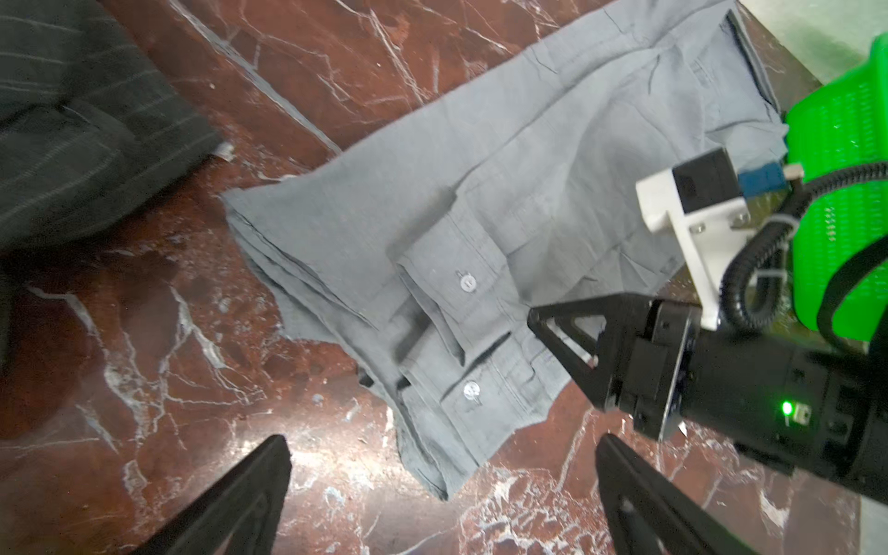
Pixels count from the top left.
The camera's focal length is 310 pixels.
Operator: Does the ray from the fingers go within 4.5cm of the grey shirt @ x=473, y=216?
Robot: Yes.
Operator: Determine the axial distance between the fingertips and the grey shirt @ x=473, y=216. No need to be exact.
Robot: Roughly 17cm.
